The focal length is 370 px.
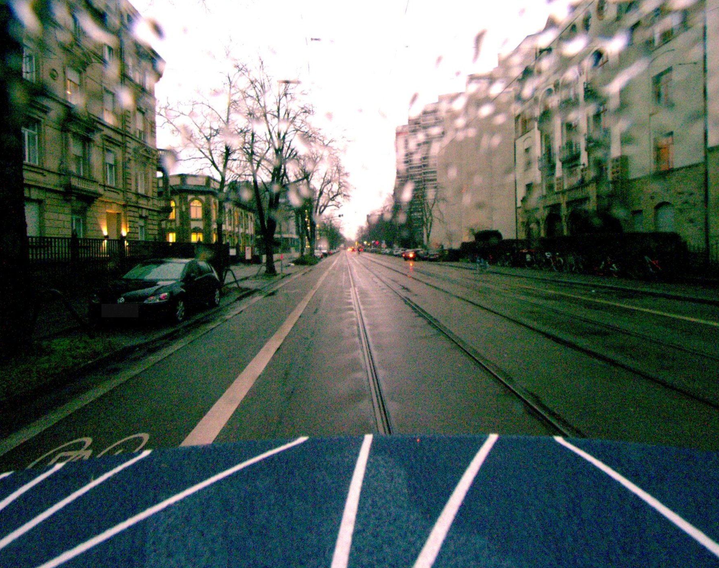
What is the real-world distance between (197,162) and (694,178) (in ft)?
75.9

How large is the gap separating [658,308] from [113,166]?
93.7 ft

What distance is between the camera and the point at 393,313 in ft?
30.5

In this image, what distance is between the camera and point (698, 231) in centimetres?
1760

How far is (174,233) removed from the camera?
4001cm

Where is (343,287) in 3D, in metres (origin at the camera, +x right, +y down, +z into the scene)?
(-0.70, 0.12, 15.59)

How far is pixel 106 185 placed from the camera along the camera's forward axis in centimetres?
2269

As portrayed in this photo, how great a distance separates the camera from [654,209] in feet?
65.9

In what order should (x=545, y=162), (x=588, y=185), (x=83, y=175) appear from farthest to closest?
1. (x=545, y=162)
2. (x=588, y=185)
3. (x=83, y=175)

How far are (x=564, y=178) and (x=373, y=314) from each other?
2548 centimetres

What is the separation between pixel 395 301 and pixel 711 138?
58.0 ft

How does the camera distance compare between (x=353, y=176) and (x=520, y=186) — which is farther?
(x=353, y=176)

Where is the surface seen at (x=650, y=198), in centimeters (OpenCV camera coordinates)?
(1656, -488, 2028)

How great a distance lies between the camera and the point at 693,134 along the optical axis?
17307mm

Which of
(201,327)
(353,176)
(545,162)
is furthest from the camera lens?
(353,176)

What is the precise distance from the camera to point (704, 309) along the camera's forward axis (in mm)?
9174

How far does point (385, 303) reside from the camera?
1125cm

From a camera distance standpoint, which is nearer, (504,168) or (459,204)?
(504,168)

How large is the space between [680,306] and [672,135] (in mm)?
15227

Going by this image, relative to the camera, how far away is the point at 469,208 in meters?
50.8

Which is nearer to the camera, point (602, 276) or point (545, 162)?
point (602, 276)

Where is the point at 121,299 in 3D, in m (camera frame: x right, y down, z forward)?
(-4.84, 0.29, 7.71)

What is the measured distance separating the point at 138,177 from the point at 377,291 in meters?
21.8
